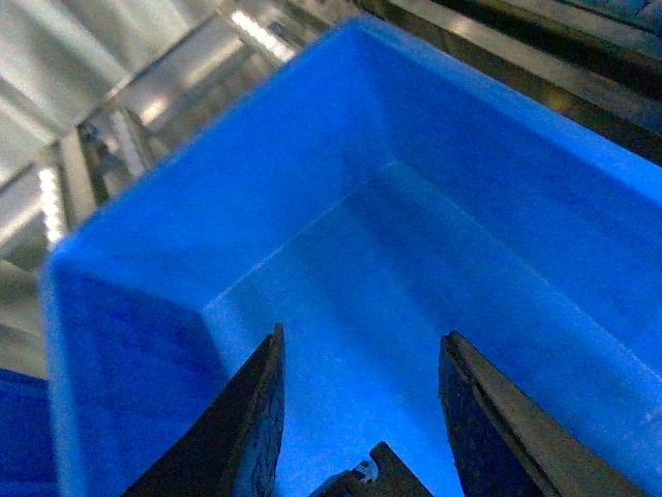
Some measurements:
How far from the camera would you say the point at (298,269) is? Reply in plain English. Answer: Close to 44.7 centimetres.
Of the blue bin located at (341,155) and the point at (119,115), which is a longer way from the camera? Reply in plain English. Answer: Probably the point at (119,115).
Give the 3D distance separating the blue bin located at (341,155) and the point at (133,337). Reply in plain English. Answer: About 26.5 centimetres.
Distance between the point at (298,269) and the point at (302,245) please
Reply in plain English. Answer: About 2.9 centimetres.
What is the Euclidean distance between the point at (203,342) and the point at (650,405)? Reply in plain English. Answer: Roughly 38.9 centimetres in a straight line.
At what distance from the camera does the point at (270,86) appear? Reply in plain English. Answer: The camera is 34.8 centimetres from the point at (270,86).
